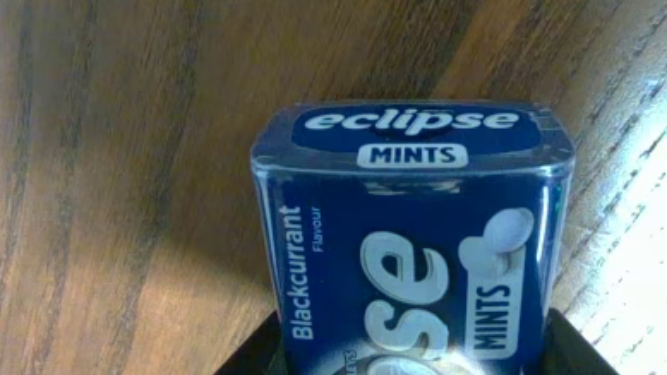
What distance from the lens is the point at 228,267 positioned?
11.1 cm

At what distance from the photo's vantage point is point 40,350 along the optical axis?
13.8cm

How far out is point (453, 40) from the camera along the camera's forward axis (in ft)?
0.26

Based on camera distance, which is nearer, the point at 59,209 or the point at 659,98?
the point at 659,98

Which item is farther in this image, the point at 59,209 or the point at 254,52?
the point at 59,209

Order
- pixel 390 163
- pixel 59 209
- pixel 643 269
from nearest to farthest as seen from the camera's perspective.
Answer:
pixel 390 163 < pixel 643 269 < pixel 59 209

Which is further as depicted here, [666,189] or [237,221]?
[237,221]

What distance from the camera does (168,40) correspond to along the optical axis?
0.300 ft

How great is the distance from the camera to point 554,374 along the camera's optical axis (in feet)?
0.24

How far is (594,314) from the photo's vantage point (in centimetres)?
9.3

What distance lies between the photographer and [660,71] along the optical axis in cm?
7.2

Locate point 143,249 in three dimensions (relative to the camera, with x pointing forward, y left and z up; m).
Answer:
(0.115, 0.036, -0.012)

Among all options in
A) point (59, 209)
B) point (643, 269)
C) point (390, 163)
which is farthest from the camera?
point (59, 209)

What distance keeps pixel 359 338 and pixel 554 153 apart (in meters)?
0.03

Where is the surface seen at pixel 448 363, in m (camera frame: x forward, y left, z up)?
(0.074, -0.015, -0.023)

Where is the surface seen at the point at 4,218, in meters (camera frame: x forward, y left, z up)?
(0.121, 0.065, -0.006)

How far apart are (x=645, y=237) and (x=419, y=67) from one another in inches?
1.80

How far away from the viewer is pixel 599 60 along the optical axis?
7.4 cm

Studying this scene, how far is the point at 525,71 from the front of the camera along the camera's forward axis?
0.254 feet

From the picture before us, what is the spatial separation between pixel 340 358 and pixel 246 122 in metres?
0.04

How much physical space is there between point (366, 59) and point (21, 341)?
0.11 metres

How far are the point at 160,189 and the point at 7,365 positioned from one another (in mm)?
71
